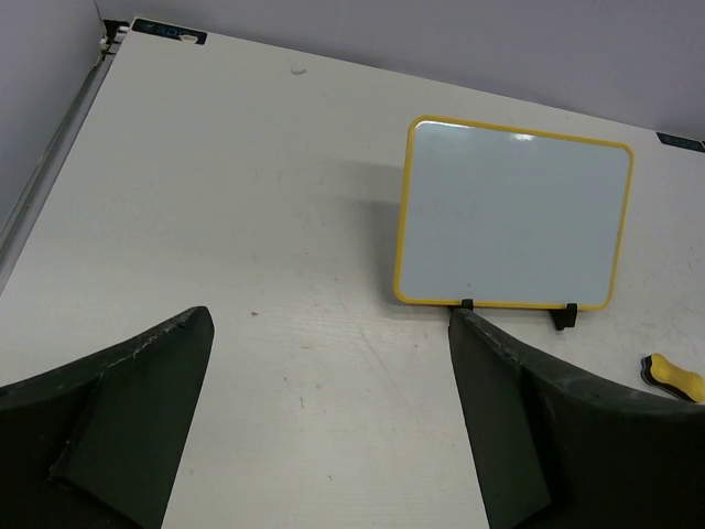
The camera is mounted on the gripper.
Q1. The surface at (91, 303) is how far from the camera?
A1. 444 millimeters.

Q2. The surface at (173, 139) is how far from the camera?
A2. 575 millimeters.

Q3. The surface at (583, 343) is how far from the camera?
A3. 555 millimeters.

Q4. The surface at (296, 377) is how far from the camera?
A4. 452 millimeters.

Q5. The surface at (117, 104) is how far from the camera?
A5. 585 millimeters.

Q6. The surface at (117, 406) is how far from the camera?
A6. 90 millimeters.

